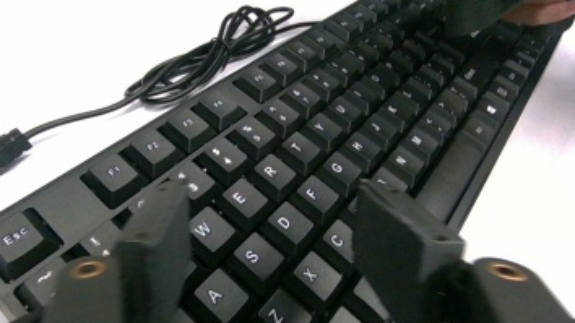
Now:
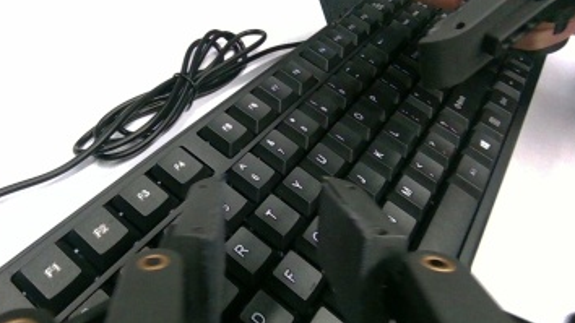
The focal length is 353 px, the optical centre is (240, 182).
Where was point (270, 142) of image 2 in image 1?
[296, 92]
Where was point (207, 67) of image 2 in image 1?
[239, 36]
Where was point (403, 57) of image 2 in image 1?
[419, 34]
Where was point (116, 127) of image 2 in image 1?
[159, 78]
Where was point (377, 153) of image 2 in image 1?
[391, 108]
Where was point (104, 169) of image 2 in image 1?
[149, 112]
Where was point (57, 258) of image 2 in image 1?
[118, 163]
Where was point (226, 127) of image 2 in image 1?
[258, 78]
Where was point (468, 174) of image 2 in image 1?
[474, 132]
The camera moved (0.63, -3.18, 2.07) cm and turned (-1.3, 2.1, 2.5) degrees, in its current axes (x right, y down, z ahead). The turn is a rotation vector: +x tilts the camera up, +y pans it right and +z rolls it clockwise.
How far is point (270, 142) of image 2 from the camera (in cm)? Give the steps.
Same point in image 1: (296, 92)
Lens distortion: small
Corrected for the turn = (296, 92) rotated by (1.3, -2.1, -2.5) degrees = (279, 82)
Shift in y = 82 - 142 = -60 px
Pixels from centre = 82 - 182 = -100 px
Depth = (focal length * move down - pixels from centre * move ahead) / shift = (353 * (-3.18) - (-100) * 2.07) / (-60) = (-1122.54 - (-207)) / (-60) = -915.54 / (-60) = 15.3 cm
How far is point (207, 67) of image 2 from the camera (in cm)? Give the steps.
Same point in image 1: (239, 36)
Lens distortion: small
Corrected for the turn = (239, 36) rotated by (1.3, -2.1, -2.5) degrees = (219, 27)
Shift in y = 27 - 67 = -40 px
Pixels from centre = 27 - 182 = -155 px
Depth = (focal length * move down - pixels from centre * move ahead) / shift = (353 * (-3.18) - (-155) * 2.07) / (-40) = (-1122.54 - (-320.85)) / (-40) = -801.69 / (-40) = 20.0 cm
